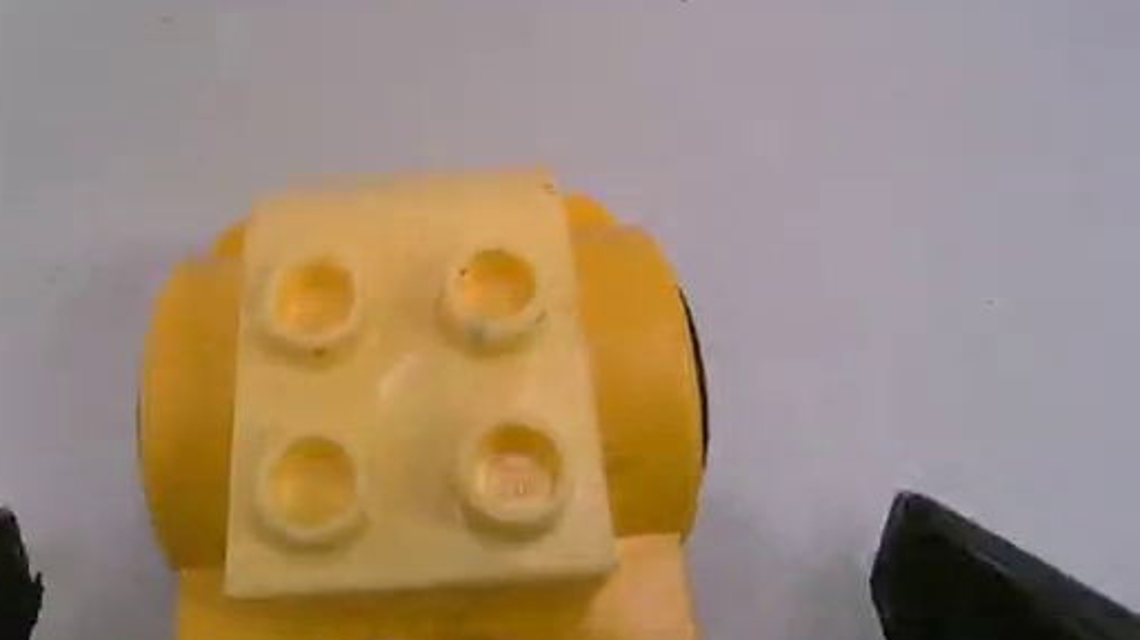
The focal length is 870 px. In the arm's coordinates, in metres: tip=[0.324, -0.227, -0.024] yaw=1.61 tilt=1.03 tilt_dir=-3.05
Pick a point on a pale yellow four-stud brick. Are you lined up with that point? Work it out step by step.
Pale yellow four-stud brick: pixel (412, 387)
Where the gripper would land if lowered vertically: (452, 549)
Offset right in the picture ~ -0.001 m
Offset up in the picture ~ 0.008 m
Picture right, in the arm's axes = (cos(yaw), sin(yaw)) = (cos(1.61), sin(1.61)) = (-0.039, 0.999)
Picture up, in the arm's axes = (-sin(yaw), cos(yaw)) = (-0.999, -0.039)
Move = offset right * picture right + offset up * picture up = -0.001 * (-0.039, 0.999) + 0.008 * (-0.999, -0.039) = (-0.008, -0.001) m
New position = tip + move = (0.324, -0.227) + (-0.008, -0.001) = (0.316, -0.228) m
Distance to move = sqrt((-0.008)**2 + (-0.001)**2) = 0.008 m
Lined up (within 0.02 m)? 0.008 < 0.02, so yes
